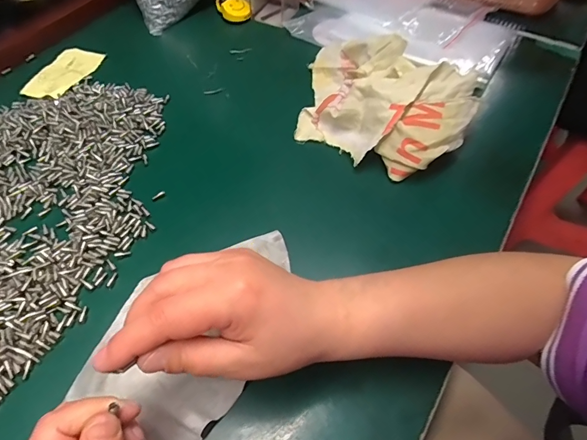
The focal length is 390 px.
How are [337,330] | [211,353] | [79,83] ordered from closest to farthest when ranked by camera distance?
[211,353], [337,330], [79,83]

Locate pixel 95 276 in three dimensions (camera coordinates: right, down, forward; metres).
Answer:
(-0.171, 0.049, 0.325)

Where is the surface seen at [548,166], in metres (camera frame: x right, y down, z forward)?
(0.633, -0.132, 1.031)

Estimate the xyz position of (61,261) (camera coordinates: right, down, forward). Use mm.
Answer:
(-204, 37, 328)

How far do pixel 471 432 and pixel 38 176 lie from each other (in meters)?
0.553

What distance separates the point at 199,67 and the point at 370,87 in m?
0.240

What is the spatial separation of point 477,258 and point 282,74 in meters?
0.337

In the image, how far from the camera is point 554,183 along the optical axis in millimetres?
1053

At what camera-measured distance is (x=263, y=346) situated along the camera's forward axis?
208mm

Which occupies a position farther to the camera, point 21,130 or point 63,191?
point 21,130

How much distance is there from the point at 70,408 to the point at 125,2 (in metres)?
0.594

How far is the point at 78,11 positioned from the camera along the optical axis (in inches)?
22.36

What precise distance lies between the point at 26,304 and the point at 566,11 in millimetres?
810

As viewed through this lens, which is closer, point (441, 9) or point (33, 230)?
point (33, 230)

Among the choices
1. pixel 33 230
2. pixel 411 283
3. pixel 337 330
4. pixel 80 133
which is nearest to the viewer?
pixel 337 330

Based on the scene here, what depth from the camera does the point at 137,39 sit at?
0.560 meters

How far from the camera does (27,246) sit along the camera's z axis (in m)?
0.340

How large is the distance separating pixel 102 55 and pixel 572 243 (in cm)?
127.8

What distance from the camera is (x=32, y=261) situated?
12.90 inches

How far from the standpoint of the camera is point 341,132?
436mm

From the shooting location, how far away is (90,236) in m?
0.346

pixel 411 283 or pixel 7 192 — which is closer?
pixel 411 283

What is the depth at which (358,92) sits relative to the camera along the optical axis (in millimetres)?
415
